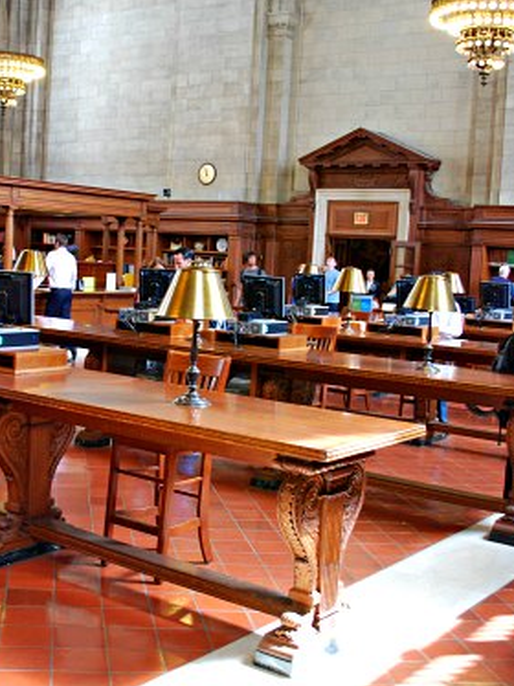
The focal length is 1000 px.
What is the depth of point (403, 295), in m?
10.777
